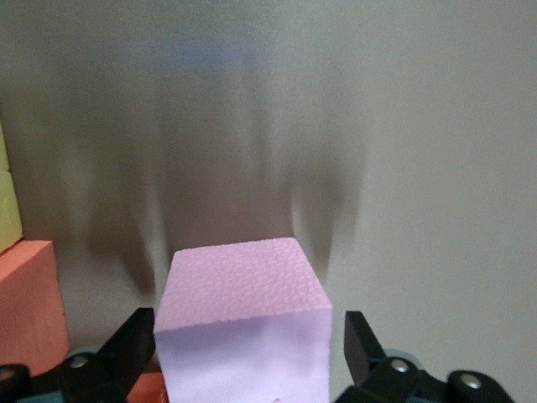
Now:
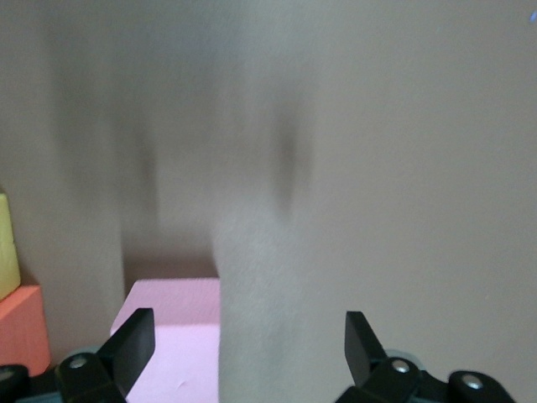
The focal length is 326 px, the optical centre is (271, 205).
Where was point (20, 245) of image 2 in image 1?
[20, 177]
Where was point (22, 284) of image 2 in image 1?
[24, 237]
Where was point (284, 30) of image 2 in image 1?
out of view
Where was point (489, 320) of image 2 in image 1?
out of view
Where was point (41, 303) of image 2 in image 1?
[54, 265]
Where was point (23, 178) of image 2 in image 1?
[21, 66]
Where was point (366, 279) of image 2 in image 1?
[499, 243]
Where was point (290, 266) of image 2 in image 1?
[404, 222]
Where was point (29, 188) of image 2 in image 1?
[31, 84]
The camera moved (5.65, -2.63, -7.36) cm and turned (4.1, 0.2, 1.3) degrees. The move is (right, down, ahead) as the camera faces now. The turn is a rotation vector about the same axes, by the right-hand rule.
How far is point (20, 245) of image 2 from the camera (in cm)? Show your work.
Match in image 1: (20, 177)
Lens distortion: small
Without the rotation = (20, 177) rotated by (-4.1, -0.2, -1.3) degrees = (19, 206)
Shift in y = 206 − 245 = -39 px
Pixels from centre = 206 − 205 = 1 px
Depth = (focal length × move down − pixels from centre × move ahead) / shift = (326 × (-2.63) − 1 × (-7.36)) / (-39) = (-857.38 − (-7.36)) / (-39) = -850.02 / (-39) = 21.8 cm
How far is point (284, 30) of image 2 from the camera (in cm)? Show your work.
Match in image 1: out of view, so can't triangulate
Depth ≈ 20.8 cm
